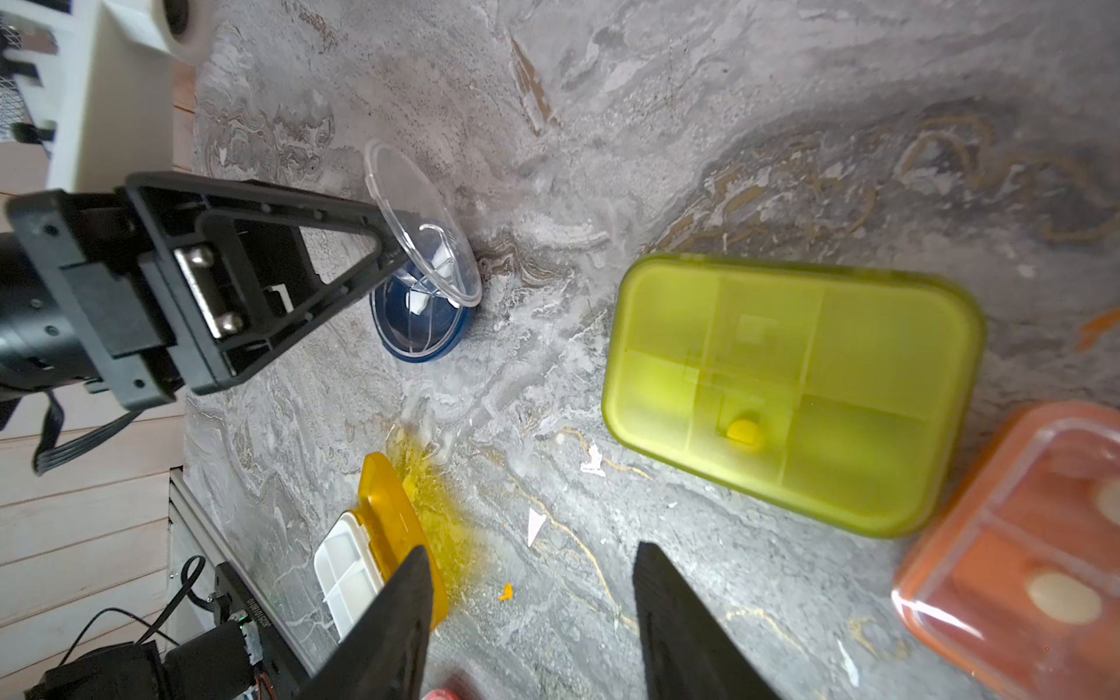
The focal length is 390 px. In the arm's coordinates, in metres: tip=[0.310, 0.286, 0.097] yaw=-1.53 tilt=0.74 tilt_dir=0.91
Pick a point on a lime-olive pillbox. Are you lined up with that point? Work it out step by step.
Lime-olive pillbox: pixel (788, 387)
Where the gripper would land if lowered straight down: (656, 474)
Offset right in the picture ≈ 0.048 m
Offset up in the picture ≈ 0.039 m
Picture right, in the arm's axes = (cos(yaw), sin(yaw)) = (cos(-1.53), sin(-1.53)) = (0.041, -0.999)
Picture up, in the arm's axes = (-sin(yaw), cos(yaw)) = (0.999, 0.041)
Move = offset right × picture right + offset up × picture up = 0.048 × (0.041, -0.999) + 0.039 × (0.999, 0.041) = (0.041, -0.046) m
New position = tip + move = (0.310, 0.286) + (0.041, -0.046) = (0.351, 0.240) m
Length of the move = √(0.041² + (-0.046)²) = 0.062 m
Lined up (within 0.02 m)? 0.062 ≥ 0.02, so no
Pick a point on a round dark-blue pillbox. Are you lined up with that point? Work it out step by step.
Round dark-blue pillbox: pixel (420, 321)
Where the gripper would land if lowered straight down: (656, 474)
Offset right in the picture ≈ -0.129 m
Offset up in the picture ≈ 0.061 m
Picture right, in the arm's axes = (cos(yaw), sin(yaw)) = (cos(-1.53), sin(-1.53)) = (0.041, -0.999)
Picture up, in the arm's axes = (-sin(yaw), cos(yaw)) = (0.999, 0.041)
Move = offset right × picture right + offset up × picture up = -0.129 × (0.041, -0.999) + 0.061 × (0.999, 0.041) = (0.056, 0.131) m
New position = tip + move = (0.310, 0.286) + (0.056, 0.131) = (0.366, 0.417) m
Length of the move = √(0.056² + 0.131²) = 0.142 m
Lined up (within 0.02 m)? 0.142 ≥ 0.02, so no
